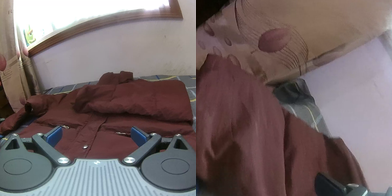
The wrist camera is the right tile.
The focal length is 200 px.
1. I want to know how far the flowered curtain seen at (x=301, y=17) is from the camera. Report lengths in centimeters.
45.6 centimeters
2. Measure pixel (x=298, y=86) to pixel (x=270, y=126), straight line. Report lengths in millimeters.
451 millimeters
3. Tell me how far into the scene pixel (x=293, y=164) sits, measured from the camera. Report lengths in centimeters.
23.9 centimeters
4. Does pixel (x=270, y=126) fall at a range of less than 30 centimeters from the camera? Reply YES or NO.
YES
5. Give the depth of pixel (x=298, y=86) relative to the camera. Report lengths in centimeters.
66.2 centimeters
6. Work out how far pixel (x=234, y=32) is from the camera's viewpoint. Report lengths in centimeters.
47.9 centimeters
